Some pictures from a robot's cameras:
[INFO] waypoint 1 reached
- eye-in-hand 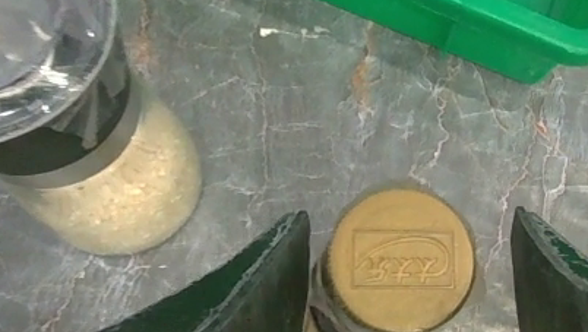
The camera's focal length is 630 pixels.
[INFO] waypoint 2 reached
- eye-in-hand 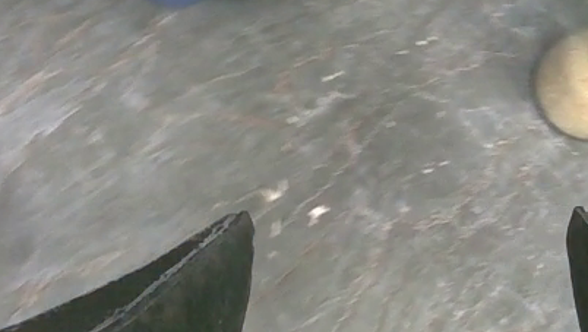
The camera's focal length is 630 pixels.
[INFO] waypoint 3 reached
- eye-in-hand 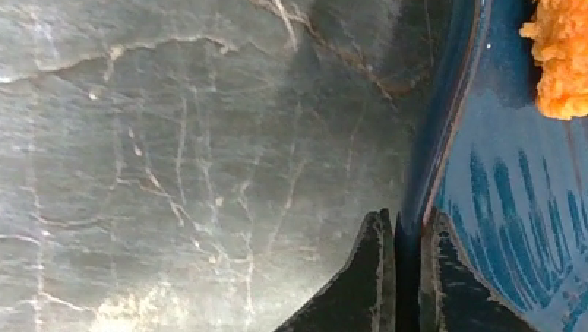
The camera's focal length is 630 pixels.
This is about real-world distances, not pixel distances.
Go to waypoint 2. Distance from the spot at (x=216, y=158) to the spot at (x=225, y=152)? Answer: 0.6cm
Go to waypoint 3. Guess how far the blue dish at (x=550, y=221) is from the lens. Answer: 17.6cm
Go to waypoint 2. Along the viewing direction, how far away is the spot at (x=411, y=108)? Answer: 35.1cm
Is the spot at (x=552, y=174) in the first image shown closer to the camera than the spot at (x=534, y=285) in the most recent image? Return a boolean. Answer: false
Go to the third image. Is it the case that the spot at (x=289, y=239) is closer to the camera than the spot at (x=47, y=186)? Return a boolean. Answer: false
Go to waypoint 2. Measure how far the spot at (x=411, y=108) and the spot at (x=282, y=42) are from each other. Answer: 8.0cm
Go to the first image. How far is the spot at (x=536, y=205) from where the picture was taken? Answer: 27.2cm
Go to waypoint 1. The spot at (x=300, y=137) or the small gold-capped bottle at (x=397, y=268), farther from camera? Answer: the spot at (x=300, y=137)
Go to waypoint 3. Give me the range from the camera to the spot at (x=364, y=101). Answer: 16.3cm
